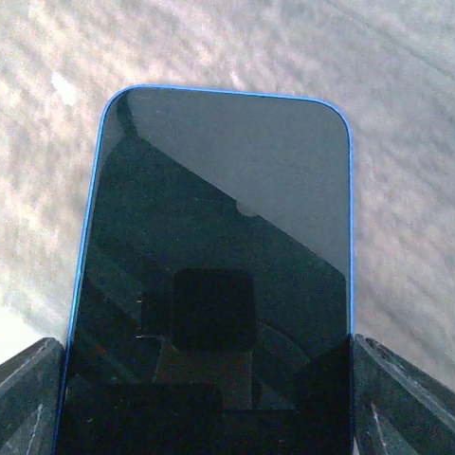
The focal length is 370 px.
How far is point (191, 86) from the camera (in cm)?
11.4
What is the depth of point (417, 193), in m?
0.112
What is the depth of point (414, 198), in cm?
11.1
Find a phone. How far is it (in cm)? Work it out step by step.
Pixel: (211, 327)
Edge pixels: (77, 269), (352, 271)
Size in pixels = sqrt((352 - 77)**2 + (271 - 269)**2) = 275 px
Physical size ~ 7.4 cm
Distance from the camera = focal length * physical size / size in pixels = 370 * 7.4 / 275 = 10.0 cm
